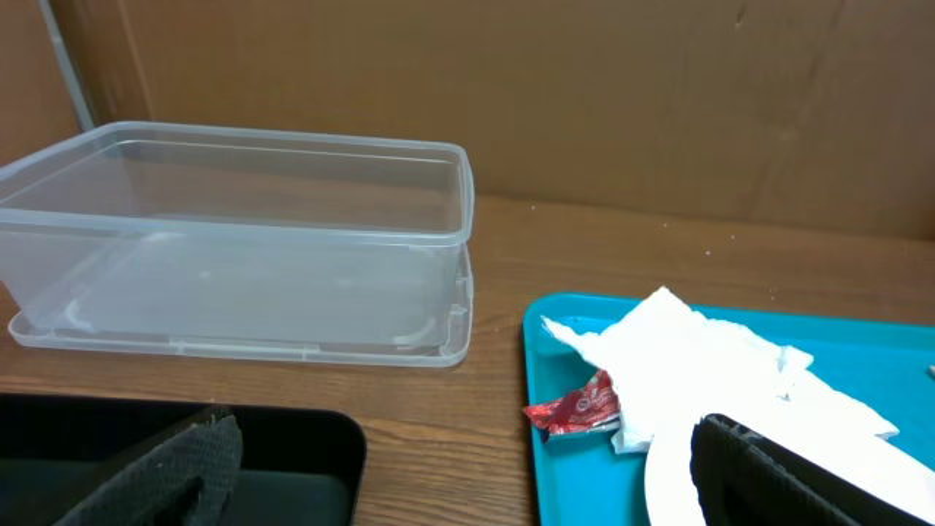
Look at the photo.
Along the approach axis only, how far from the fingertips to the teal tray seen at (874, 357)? About 24.4 cm.
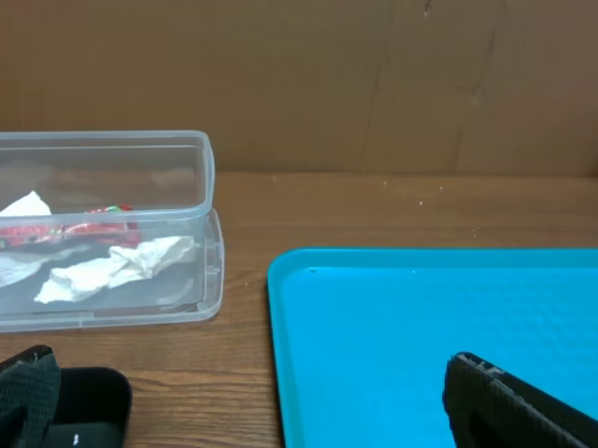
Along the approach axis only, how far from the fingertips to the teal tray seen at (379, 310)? About 21.3 cm.
